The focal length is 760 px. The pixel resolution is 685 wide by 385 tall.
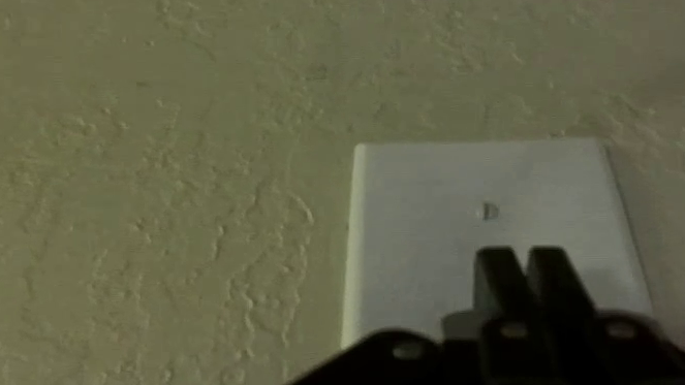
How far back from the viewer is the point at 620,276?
0.202 metres

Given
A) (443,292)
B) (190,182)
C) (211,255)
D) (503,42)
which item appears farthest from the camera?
(503,42)

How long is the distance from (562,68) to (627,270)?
9.8cm

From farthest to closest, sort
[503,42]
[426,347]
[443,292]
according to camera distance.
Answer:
1. [503,42]
2. [443,292]
3. [426,347]

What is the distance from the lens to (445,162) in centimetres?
24.1

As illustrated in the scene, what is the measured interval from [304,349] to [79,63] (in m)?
0.168

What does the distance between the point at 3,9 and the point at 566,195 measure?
0.830 ft

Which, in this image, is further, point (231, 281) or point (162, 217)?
point (162, 217)

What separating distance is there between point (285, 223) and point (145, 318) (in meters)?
0.050

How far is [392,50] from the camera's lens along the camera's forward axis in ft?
0.964

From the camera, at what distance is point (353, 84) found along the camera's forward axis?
0.918ft

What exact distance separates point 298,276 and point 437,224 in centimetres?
4.3

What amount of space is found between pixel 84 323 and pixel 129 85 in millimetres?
111

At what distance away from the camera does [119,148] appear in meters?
0.265

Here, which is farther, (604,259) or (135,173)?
(135,173)

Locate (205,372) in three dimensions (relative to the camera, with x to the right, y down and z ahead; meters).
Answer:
(-0.035, 0.046, 0.195)

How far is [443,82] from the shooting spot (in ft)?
0.906

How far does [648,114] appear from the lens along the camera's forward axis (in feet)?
0.829

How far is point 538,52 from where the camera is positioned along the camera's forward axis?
0.284 meters

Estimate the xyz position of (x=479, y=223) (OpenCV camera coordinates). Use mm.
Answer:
(40, 9, 220)

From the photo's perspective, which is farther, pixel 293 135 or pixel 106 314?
pixel 293 135

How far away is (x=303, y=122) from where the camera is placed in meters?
0.267

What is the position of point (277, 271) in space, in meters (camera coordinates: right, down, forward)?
(-0.019, 0.023, 0.218)
